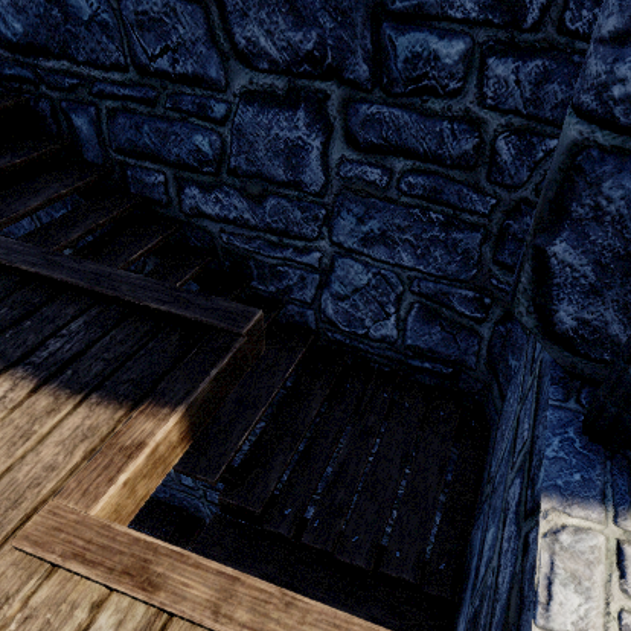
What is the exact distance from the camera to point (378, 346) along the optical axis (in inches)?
179

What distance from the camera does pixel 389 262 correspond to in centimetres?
399

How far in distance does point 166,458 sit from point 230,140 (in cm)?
284

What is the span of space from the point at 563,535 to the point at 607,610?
24 cm

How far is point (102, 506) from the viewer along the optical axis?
1.57 metres

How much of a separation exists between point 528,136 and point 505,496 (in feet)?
7.23

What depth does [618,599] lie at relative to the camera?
1.32m

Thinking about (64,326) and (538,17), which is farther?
(538,17)

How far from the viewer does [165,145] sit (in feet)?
14.0

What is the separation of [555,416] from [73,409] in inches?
73.7

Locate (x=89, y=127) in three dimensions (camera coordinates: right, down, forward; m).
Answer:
(-1.86, -1.57, 4.50)

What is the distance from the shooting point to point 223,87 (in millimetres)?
3755

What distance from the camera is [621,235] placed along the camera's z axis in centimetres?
160

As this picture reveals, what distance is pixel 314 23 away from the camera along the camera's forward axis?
10.6 ft

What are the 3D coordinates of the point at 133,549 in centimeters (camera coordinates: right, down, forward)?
(-51, 67, 144)

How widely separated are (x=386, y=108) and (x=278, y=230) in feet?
4.63

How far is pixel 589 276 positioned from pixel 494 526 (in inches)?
57.2

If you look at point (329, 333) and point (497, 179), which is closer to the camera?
point (497, 179)

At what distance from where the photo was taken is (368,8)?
3040 millimetres

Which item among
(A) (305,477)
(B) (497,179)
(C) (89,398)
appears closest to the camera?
(C) (89,398)

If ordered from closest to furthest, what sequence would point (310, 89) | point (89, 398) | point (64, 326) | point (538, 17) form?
point (89, 398) → point (64, 326) → point (538, 17) → point (310, 89)

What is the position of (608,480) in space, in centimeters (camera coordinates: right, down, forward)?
(108, 61, 164)

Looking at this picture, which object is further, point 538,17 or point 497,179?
point 497,179
